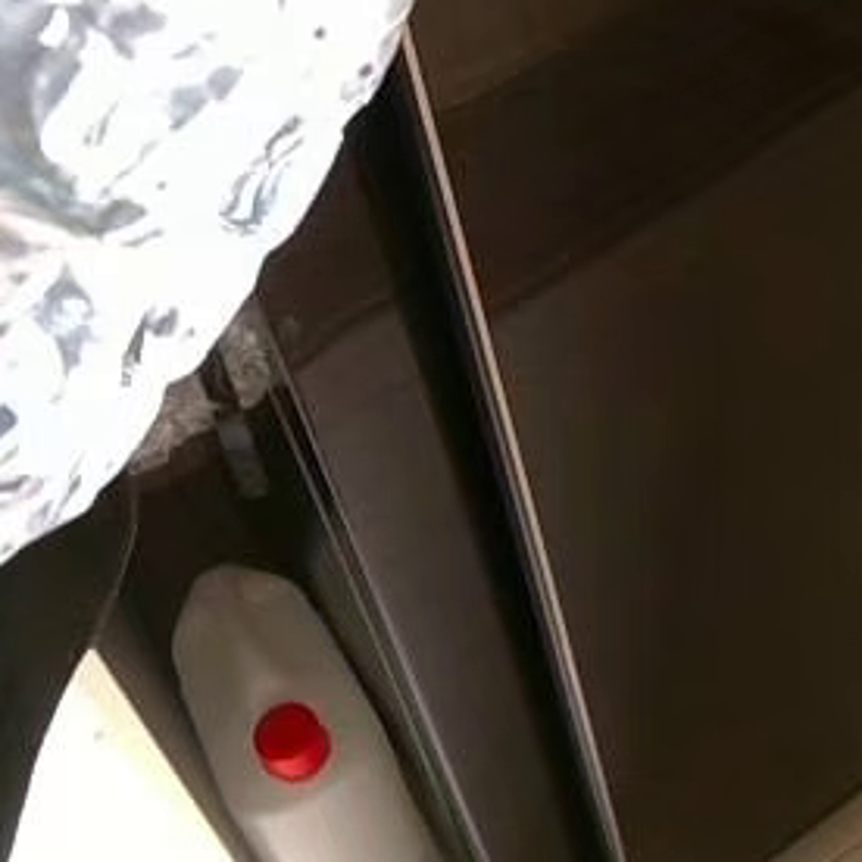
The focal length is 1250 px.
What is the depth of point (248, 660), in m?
0.689
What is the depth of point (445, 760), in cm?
58.7
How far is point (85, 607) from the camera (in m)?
0.093
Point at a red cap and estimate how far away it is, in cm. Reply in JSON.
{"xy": [292, 741], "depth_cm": 68.0}
